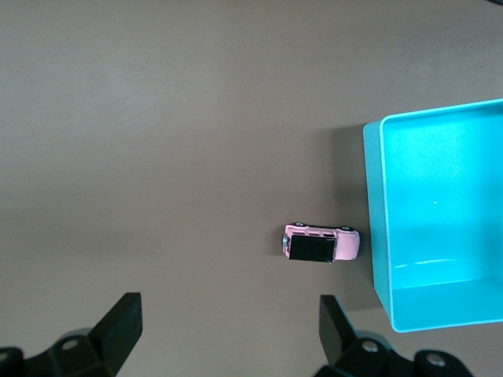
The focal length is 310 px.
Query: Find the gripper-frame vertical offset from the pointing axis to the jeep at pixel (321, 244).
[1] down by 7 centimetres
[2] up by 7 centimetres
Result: [1]
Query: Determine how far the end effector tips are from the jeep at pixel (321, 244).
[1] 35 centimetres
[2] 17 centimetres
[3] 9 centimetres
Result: [1]
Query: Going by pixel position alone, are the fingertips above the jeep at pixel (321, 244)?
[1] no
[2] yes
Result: [1]
